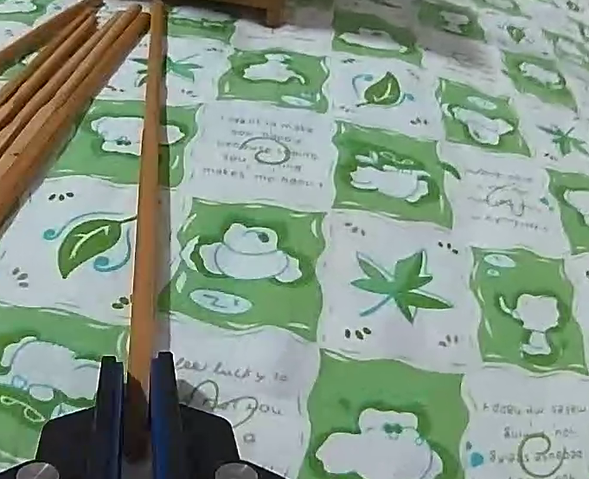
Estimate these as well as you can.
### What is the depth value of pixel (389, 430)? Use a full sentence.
From the viewpoint of this photo, pixel (389, 430) is 12.9 cm away.

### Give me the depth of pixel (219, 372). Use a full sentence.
Judging by eye, pixel (219, 372) is 13.0 cm from the camera.

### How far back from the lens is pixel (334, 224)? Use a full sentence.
The range from the camera to pixel (334, 224) is 16.7 cm.

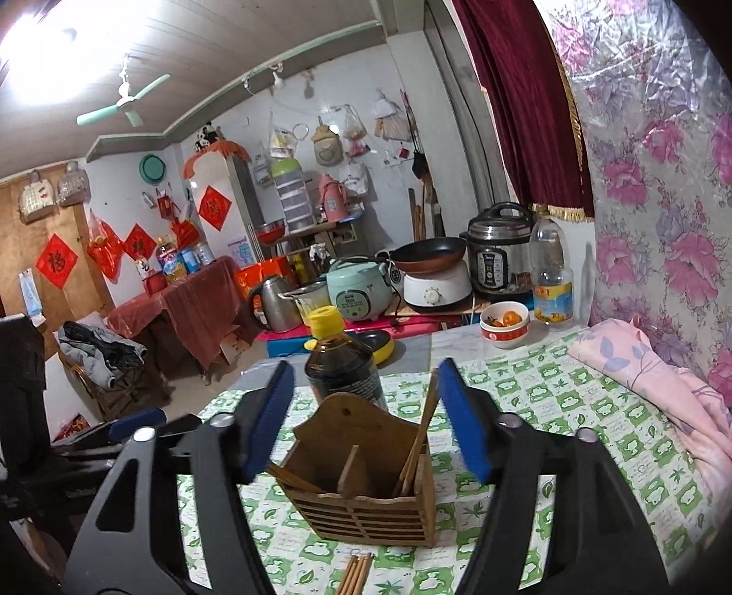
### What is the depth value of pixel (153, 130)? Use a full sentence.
From the viewpoint of this photo, pixel (153, 130) is 182.1 cm away.

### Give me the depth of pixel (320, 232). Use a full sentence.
Judging by eye, pixel (320, 232) is 215.8 cm from the camera.

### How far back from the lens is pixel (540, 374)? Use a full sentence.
The range from the camera to pixel (540, 374) is 43.8 cm.

